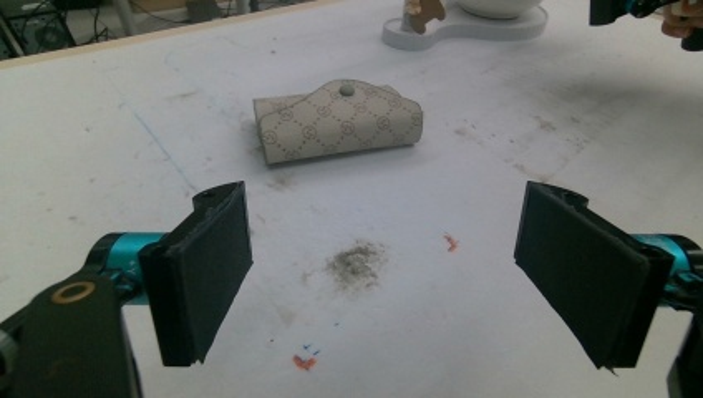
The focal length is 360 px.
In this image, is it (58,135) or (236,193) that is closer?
(236,193)

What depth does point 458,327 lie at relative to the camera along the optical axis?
163 mm

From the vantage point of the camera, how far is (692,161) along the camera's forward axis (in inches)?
10.49

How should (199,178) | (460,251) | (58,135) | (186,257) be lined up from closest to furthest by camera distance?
(186,257) → (460,251) → (199,178) → (58,135)

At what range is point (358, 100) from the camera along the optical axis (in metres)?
0.241

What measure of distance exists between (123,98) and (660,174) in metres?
0.406

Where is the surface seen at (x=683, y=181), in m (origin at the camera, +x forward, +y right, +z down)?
(0.250, 0.232, -0.012)

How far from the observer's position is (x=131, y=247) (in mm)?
79

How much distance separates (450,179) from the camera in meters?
0.236

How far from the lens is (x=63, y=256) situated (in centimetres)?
17.7

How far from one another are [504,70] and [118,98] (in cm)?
35.2

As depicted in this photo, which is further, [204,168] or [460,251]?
[204,168]

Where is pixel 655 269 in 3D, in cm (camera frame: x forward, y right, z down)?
(6.5, 5.5, 1.3)

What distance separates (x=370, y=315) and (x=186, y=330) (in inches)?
4.17

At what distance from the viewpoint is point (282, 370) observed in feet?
0.476

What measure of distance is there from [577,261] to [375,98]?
18.4 centimetres

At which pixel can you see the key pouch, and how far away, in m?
(339,120), 0.229 m

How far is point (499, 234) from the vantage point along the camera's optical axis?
0.670 ft
